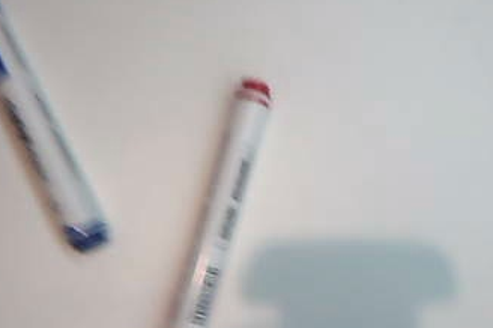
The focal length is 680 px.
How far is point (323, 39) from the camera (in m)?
0.313
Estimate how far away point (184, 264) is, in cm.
29.3
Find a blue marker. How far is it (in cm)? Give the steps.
Pixel: (68, 190)
Edges: (3, 103), (38, 86)
Apparent span = sqrt((38 - 3)^2 + (103 - 86)^2) = 39 px
True span: about 1.6 cm
Depth = focal length * true span / apparent span = 680 * 1.6 / 39 = 27.9 cm
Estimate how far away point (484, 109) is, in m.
0.315
